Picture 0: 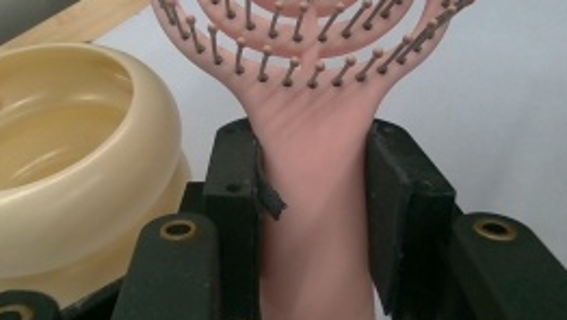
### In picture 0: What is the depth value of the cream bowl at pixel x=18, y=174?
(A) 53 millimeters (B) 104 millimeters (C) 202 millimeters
C

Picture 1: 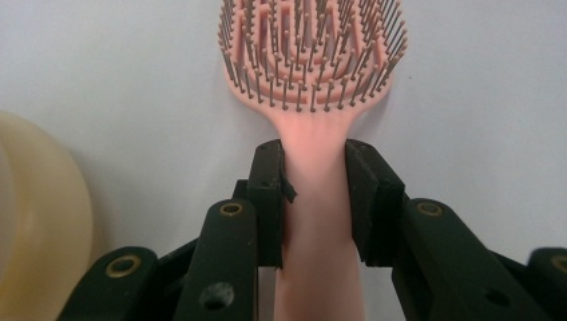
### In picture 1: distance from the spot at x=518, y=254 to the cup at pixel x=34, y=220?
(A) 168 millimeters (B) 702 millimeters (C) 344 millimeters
A

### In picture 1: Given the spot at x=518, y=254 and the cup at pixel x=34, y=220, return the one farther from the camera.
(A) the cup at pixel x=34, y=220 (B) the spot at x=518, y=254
B

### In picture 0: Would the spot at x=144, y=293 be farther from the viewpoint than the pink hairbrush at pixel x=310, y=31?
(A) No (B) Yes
A

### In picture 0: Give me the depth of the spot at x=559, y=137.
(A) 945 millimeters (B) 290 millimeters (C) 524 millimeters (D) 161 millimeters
B

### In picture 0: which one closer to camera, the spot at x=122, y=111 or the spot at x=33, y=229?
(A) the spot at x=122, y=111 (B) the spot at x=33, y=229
B

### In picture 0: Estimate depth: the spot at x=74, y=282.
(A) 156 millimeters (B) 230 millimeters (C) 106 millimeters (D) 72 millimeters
A

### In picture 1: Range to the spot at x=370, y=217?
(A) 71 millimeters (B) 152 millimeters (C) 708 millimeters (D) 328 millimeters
A

